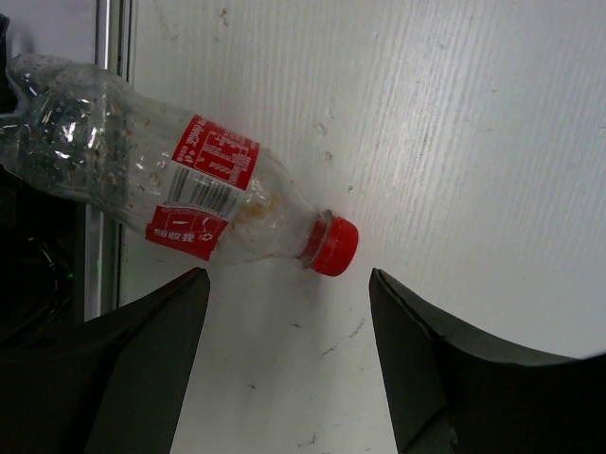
Tell me the gap between the fingertips and the bottle seen at 86,142. Give it in cm.
Approx. 9.4 cm
